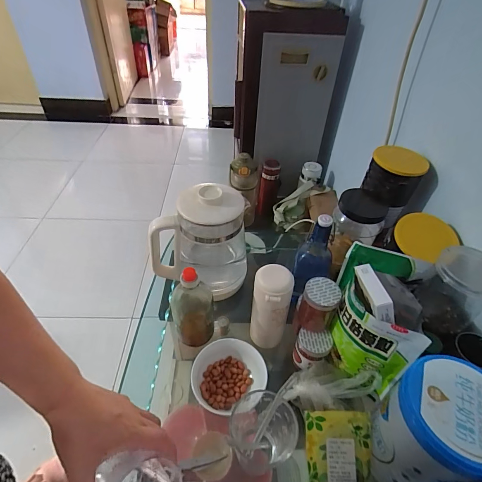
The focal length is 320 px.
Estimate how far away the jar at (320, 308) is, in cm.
54.0
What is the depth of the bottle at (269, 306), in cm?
56.2
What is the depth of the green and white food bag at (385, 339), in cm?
49.3
